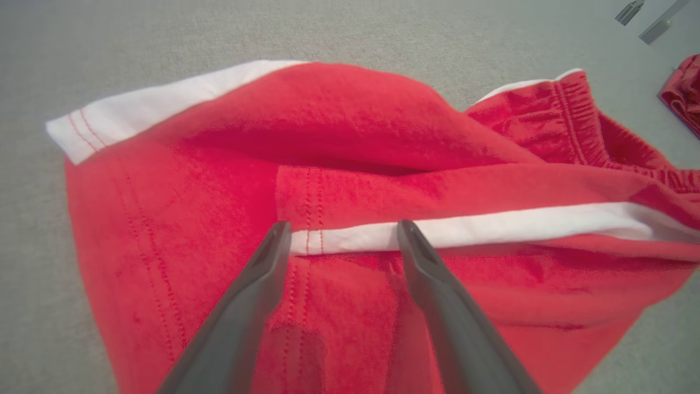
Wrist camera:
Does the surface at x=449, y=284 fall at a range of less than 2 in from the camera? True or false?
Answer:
false
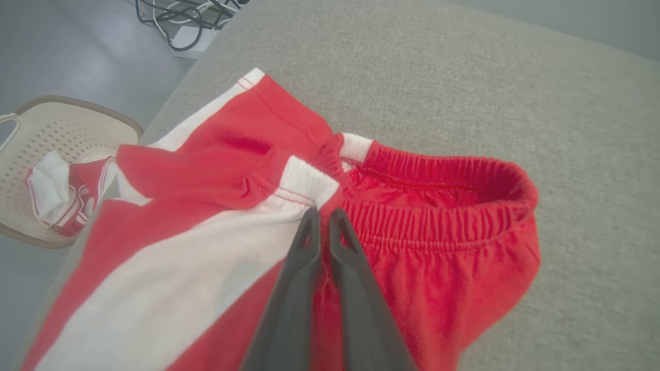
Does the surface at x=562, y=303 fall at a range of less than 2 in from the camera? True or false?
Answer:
false
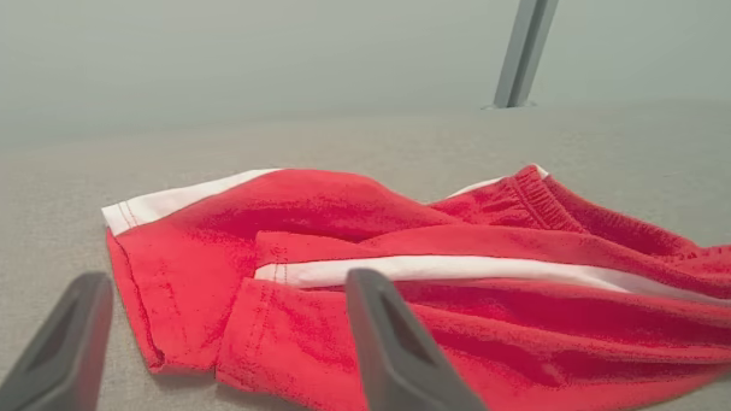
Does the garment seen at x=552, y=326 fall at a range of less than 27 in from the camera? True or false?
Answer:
true
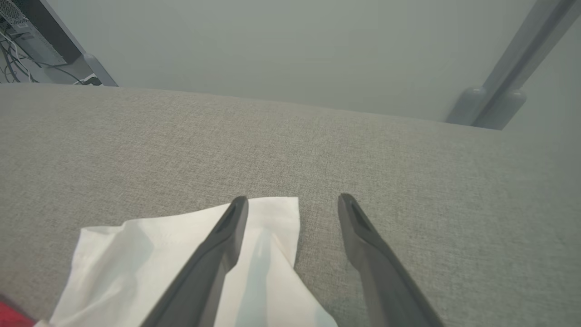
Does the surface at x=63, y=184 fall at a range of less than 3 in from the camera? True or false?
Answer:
false
